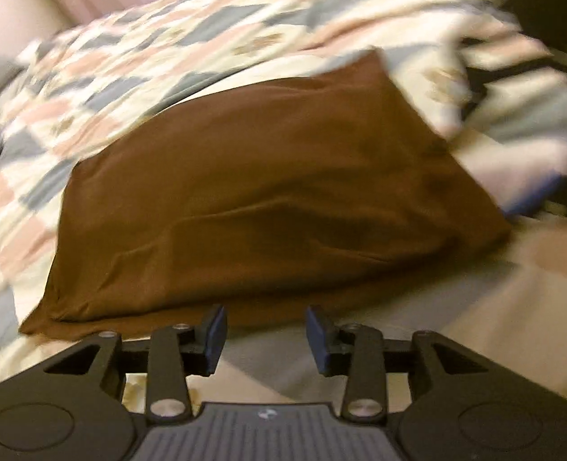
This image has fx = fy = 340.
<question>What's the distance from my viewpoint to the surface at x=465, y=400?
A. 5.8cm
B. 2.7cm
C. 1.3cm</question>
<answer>A. 5.8cm</answer>
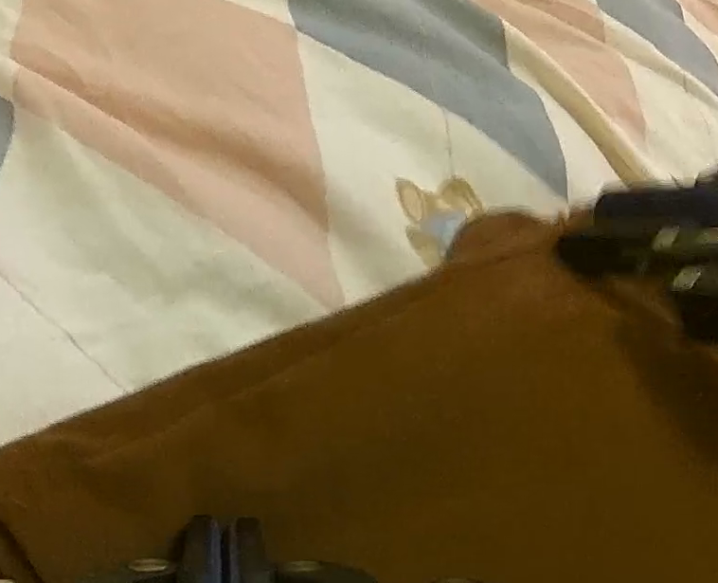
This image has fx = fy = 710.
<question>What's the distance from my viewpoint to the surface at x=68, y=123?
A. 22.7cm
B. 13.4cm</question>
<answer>A. 22.7cm</answer>
